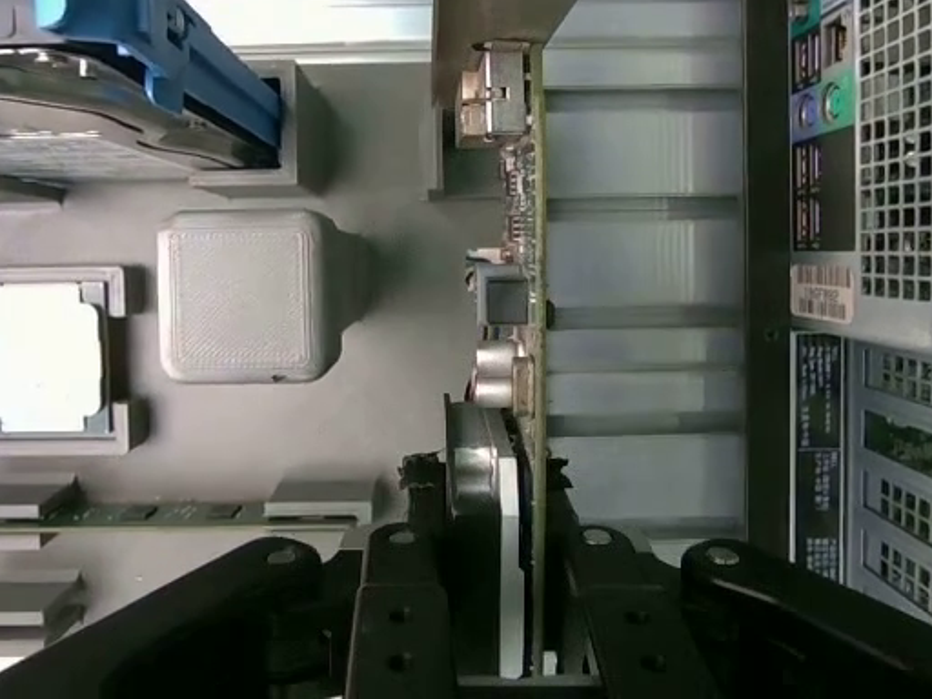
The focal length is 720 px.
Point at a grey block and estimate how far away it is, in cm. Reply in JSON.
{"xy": [237, 293], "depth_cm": 11.7}
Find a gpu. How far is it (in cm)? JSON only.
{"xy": [525, 281], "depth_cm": 13.3}
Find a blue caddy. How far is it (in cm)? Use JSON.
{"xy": [141, 6], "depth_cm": 11.2}
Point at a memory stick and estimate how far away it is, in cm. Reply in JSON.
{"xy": [141, 514], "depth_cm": 24.3}
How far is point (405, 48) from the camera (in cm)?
26.2
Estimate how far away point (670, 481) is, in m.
0.265
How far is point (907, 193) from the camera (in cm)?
18.6
